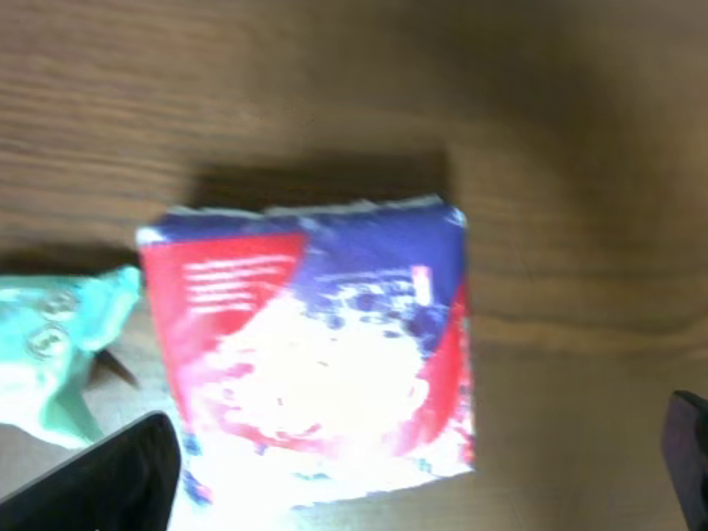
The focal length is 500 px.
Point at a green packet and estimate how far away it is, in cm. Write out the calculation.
Position in the image: (19, 329)
Edge pixels: (31, 277), (31, 433)
Size in the image = 433 - 277 = 156 px
Real size ≈ 6.2 cm
Depth = focal length · real size / size in the image = 500 · 6.2 / 156 = 19.9 cm
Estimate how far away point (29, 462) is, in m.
0.23
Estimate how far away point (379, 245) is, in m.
0.19
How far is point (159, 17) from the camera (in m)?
0.23
